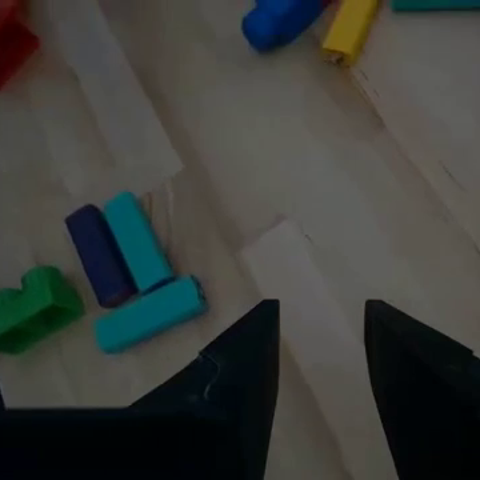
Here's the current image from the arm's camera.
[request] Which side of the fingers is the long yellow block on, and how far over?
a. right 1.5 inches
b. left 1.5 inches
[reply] a
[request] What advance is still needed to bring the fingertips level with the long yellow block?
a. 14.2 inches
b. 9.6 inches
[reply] b
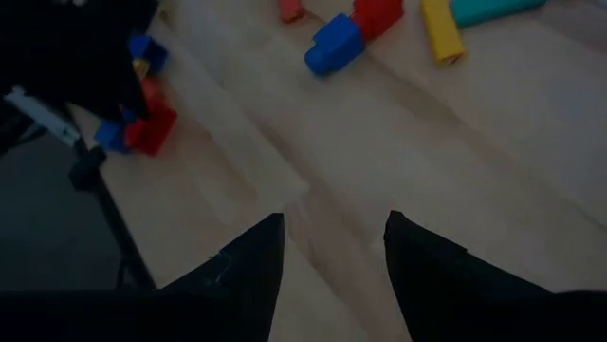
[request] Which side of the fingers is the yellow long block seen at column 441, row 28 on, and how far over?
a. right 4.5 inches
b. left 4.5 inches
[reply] a
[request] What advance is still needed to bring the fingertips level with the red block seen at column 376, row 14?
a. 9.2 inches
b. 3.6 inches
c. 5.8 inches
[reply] a
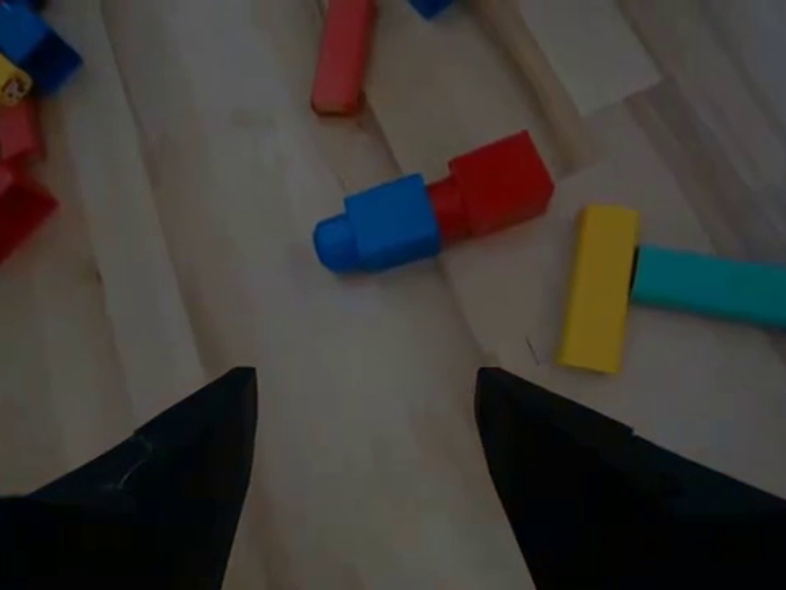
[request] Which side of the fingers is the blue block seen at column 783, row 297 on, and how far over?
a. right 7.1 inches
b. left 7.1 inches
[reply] a
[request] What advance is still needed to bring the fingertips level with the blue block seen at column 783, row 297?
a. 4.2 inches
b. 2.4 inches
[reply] a
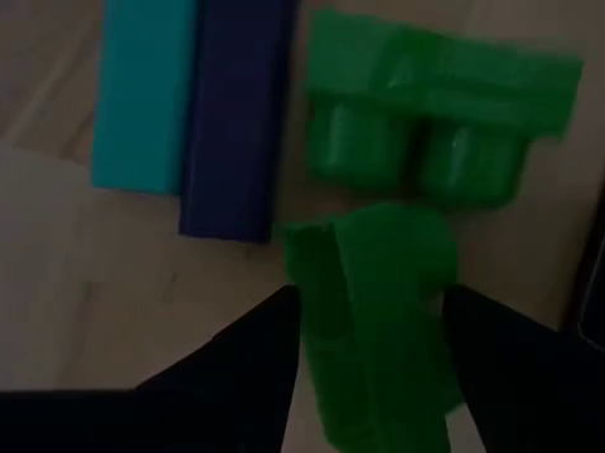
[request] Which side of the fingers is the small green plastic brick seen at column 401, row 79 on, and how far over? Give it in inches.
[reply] Right 0.2 inches
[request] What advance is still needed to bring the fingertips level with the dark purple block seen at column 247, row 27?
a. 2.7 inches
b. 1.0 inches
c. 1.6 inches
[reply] b
